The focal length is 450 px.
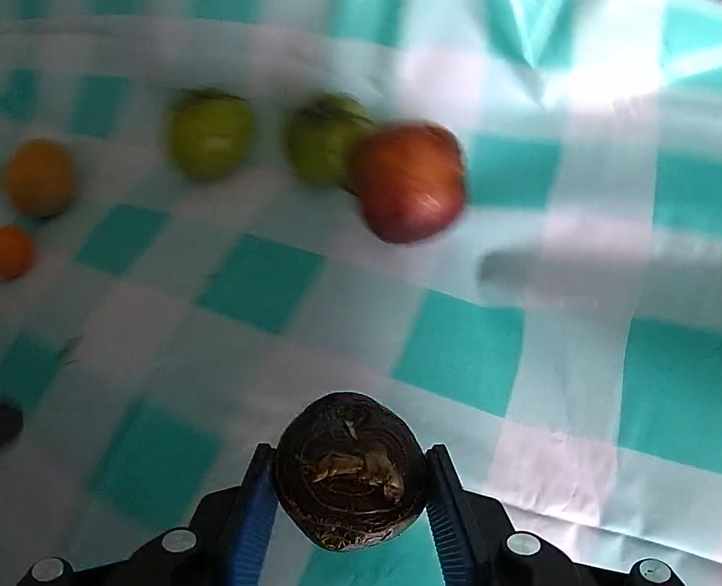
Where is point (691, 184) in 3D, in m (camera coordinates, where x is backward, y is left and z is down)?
(-0.176, -0.166, -0.061)

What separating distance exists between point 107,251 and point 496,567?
0.270 m

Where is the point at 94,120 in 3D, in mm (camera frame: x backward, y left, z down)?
(-307, 219, -152)

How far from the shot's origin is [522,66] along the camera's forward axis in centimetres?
22.8

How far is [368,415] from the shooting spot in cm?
10.8

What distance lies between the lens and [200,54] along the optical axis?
0.897ft

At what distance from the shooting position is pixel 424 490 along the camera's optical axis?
0.100 m

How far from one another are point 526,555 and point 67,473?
0.669ft

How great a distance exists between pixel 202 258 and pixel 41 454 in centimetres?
14.0

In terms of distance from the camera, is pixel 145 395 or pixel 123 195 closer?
pixel 145 395

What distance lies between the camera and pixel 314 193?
0.265m

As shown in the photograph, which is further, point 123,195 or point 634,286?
point 123,195

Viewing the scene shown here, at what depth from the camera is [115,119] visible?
30.4 centimetres

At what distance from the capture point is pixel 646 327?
0.163 meters

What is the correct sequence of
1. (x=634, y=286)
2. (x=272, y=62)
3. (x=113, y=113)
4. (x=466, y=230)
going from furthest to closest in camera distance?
(x=113, y=113), (x=272, y=62), (x=466, y=230), (x=634, y=286)

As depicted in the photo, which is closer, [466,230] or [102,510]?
[102,510]

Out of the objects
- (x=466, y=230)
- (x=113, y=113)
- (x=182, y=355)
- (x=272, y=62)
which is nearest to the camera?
(x=182, y=355)

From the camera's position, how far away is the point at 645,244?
180 millimetres

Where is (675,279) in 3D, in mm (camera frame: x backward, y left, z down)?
(-162, -138, -10)

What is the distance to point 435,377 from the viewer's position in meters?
0.194

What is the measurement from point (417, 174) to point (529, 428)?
124 millimetres

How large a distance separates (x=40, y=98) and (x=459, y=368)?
41.6cm

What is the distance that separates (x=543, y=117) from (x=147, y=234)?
24.9 cm
